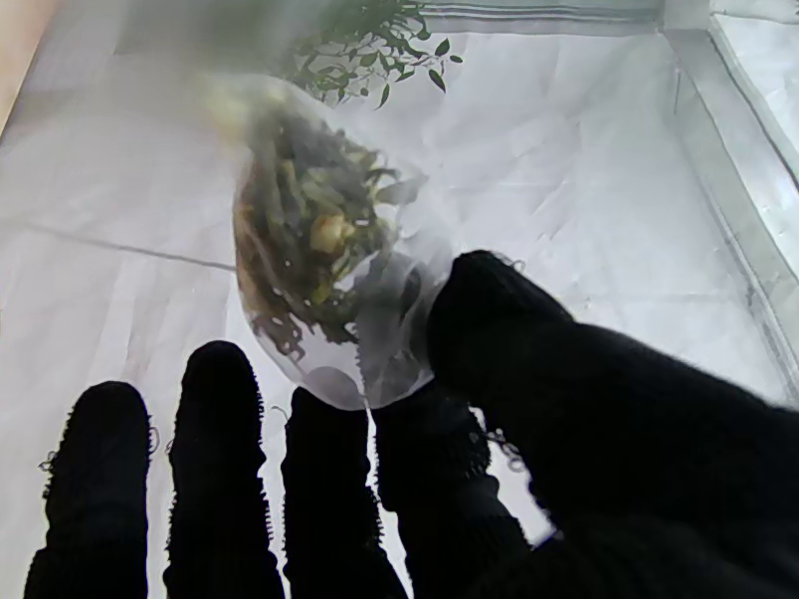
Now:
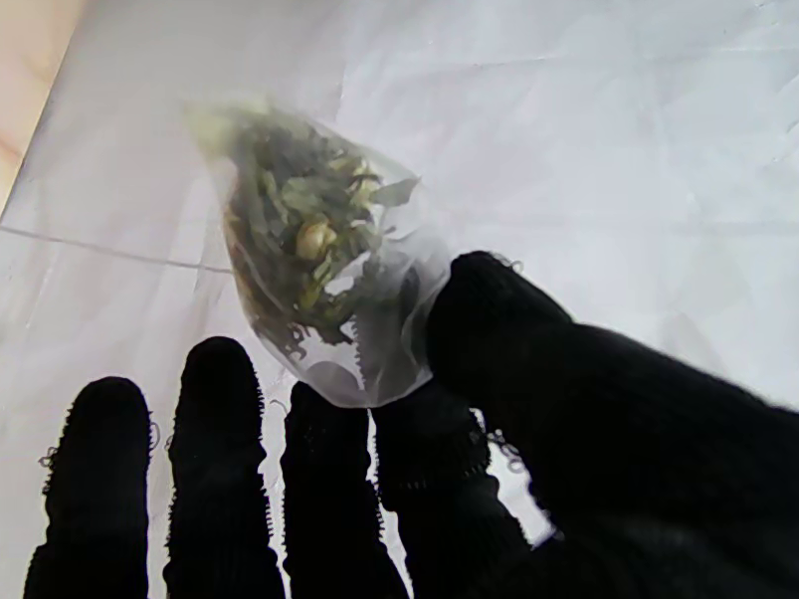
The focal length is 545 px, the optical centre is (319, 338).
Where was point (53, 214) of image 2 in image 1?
out of view
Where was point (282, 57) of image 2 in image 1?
[182, 180]
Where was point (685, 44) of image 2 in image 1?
[467, 186]
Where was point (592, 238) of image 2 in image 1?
hidden
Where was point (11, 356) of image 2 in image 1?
out of view
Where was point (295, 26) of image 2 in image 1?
[191, 156]
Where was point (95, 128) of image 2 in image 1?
[18, 230]
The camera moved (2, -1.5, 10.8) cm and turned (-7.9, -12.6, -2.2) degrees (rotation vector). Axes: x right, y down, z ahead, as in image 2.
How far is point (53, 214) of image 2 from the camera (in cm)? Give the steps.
In image 1: out of view, so can't triangulate
Depth ≈ 41.1 cm
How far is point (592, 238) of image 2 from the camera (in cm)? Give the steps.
In image 1: hidden, so can't triangulate
Depth ≈ 31.4 cm
